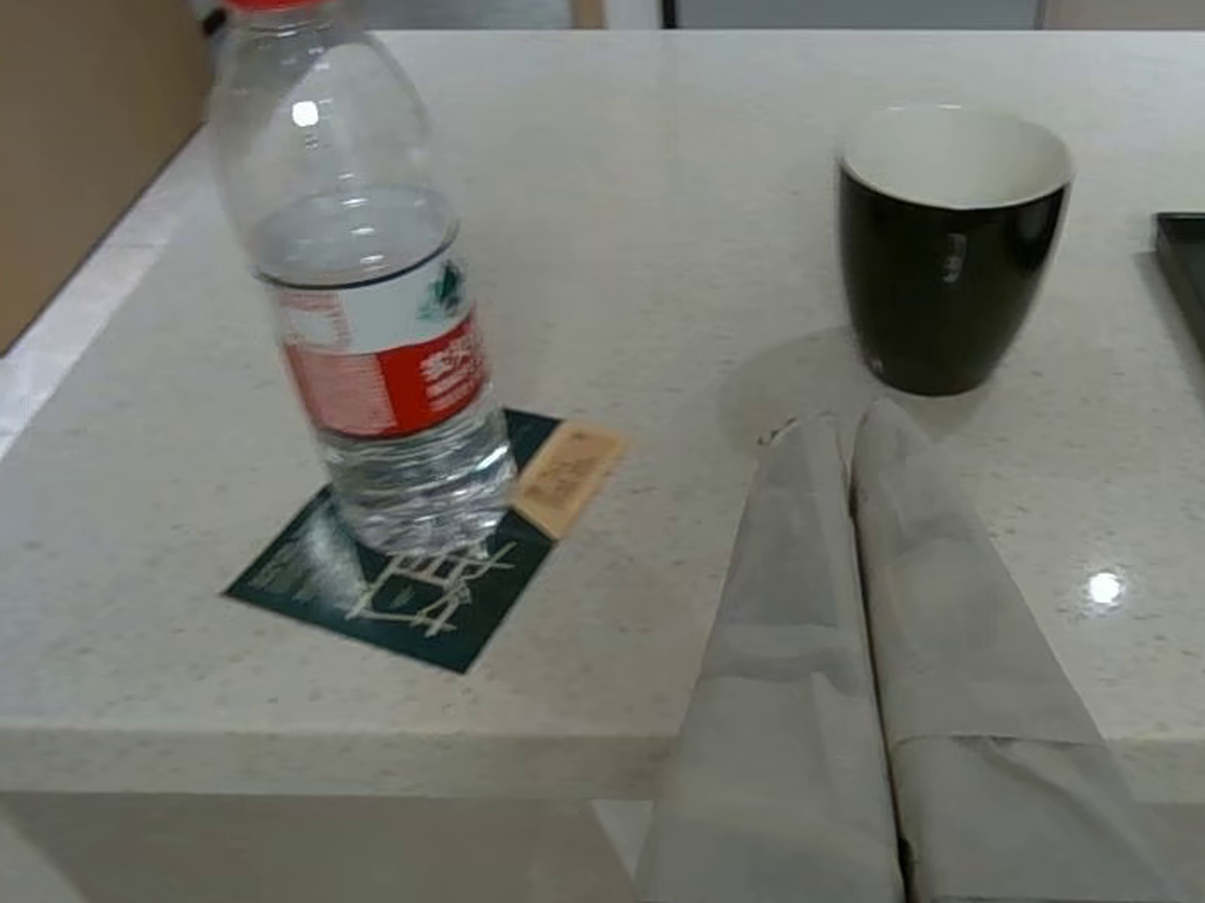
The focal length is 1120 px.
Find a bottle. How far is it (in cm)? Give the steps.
Pixel: (321, 132)
Endpoints: (248, 259), (446, 199)
Size in pixels = sqrt((446 - 248)^2 + (259 - 199)^2) = 207 px
Actual size: about 5.8 cm
Depth = focal length * actual size / size in pixels = 1120 * 5.8 / 207 = 31.4 cm
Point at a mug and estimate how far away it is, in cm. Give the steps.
Pixel: (958, 169)
Endpoints: (956, 106), (956, 393)
Size in pixels = 393 - 106 = 287 px
Actual size: about 12.0 cm
Depth = focal length * actual size / size in pixels = 1120 * 12.0 / 287 = 46.8 cm
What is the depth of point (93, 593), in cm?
38.6
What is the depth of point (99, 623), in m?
0.376
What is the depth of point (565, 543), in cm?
40.5
